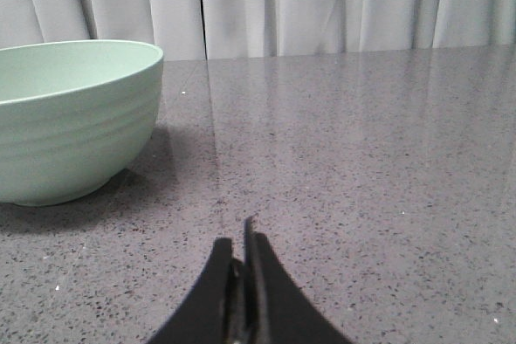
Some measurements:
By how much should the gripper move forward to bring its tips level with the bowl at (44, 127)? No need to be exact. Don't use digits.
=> fourteen centimetres
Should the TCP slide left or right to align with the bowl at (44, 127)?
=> left
